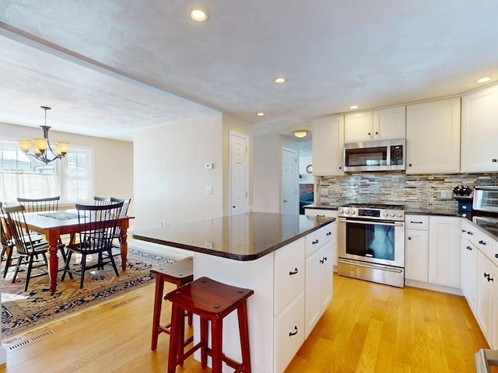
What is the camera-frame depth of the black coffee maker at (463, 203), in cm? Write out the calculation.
Opposite edges: (462, 184), (462, 216)
Real size parallel to the image plane ≈ 37.2 cm
Size in the image = 216 - 184 = 32 px
Focal length ≈ 250 px
Distance from the camera = focal length * real size / size in the image = 250 * 37.2 / 32 = 290.6 cm
